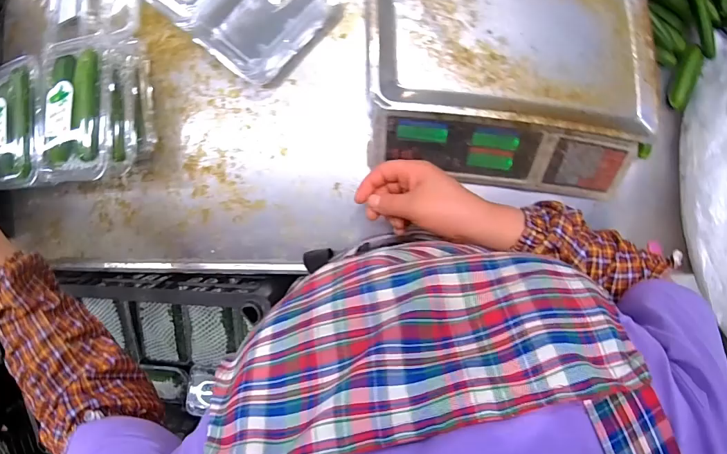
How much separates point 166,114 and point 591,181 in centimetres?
56.3

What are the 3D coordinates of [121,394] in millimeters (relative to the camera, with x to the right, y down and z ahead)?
(-206, 145, 302)

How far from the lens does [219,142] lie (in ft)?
1.72

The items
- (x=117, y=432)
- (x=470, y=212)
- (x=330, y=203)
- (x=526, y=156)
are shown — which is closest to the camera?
(x=117, y=432)

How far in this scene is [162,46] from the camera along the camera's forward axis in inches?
19.96

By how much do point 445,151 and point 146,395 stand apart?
0.40m

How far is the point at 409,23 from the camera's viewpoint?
403 mm

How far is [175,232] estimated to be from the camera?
21.38 inches

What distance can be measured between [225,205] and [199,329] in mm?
291

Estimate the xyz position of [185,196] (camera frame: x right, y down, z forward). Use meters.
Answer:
(-0.237, -0.044, 0.534)

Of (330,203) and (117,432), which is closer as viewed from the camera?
(117,432)

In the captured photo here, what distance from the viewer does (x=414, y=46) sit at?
403 millimetres

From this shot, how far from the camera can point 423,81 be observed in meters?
0.40

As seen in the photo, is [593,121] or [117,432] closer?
[117,432]

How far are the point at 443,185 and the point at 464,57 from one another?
143 mm

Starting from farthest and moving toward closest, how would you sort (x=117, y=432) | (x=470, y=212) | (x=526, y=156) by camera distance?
(x=526, y=156), (x=470, y=212), (x=117, y=432)

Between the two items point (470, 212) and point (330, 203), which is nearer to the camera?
point (470, 212)

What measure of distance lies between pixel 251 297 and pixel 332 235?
131 mm

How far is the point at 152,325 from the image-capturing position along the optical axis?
27.99 inches

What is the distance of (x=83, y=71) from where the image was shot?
0.38 m

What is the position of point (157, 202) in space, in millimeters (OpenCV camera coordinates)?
(-283, -37, 539)

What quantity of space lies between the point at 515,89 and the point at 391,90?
0.13 meters

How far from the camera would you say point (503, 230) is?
367mm
